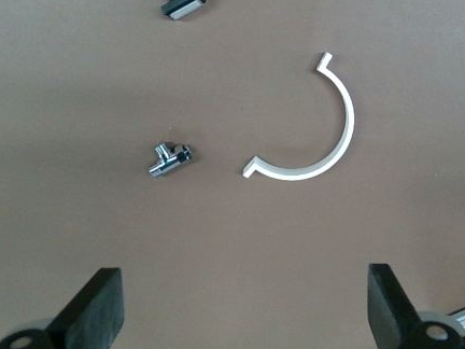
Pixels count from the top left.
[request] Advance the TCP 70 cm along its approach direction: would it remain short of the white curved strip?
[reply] no
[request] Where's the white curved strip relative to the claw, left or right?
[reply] It's right for the white curved strip.
